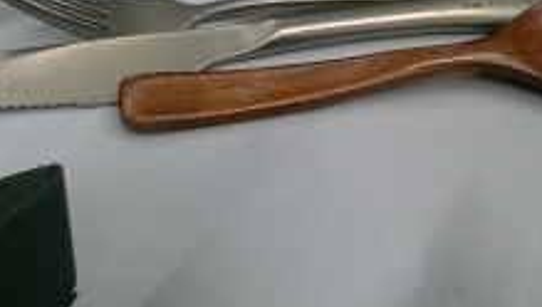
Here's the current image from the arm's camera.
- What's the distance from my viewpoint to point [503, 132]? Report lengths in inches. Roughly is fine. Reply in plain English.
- That's 6 inches.
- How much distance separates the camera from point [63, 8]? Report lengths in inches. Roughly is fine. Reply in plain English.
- Depth: 6 inches.
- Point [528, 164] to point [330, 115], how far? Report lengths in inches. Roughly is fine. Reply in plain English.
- Estimated: 2 inches.
